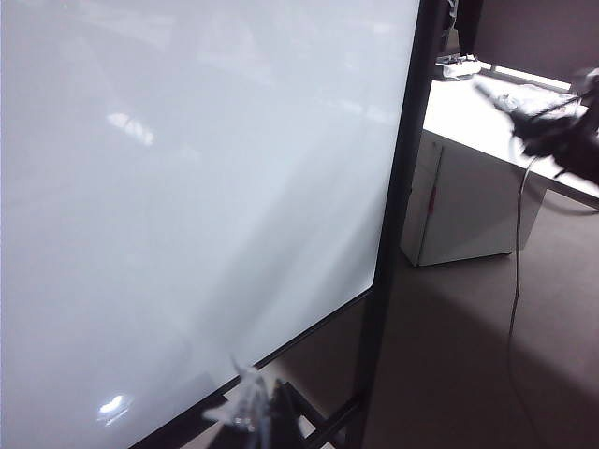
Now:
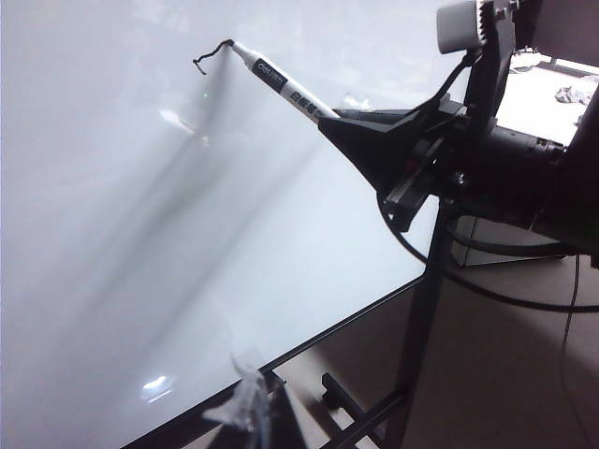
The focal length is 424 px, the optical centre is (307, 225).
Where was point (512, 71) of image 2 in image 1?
[453, 79]
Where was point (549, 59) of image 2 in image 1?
[489, 66]
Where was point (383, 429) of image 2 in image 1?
[343, 434]
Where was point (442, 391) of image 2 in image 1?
[399, 391]
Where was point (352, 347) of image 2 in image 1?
[312, 353]
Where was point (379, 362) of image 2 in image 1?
[338, 366]
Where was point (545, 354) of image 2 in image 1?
[493, 348]
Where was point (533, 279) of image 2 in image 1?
[482, 275]
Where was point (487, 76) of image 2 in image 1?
moved
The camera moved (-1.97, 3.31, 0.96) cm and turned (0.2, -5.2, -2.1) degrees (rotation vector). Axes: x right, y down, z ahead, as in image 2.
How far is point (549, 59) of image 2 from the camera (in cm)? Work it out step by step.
Match in image 1: (489, 66)
Lens distortion: small
With the camera's turn undone = (489, 66) rotated by (-0.2, 5.2, 2.1) degrees = (542, 68)
Shift in y = 68 - 59 = 9 px, too small to triangulate
Depth ≈ 162.1 cm
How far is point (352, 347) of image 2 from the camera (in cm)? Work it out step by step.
Match in image 1: (312, 353)
Lens distortion: small
With the camera's turn undone = (312, 353) rotated by (-0.2, 5.2, 2.1) degrees = (346, 356)
Shift in y = 356 - 347 = 9 px, too small to triangulate
Depth ≈ 144.5 cm
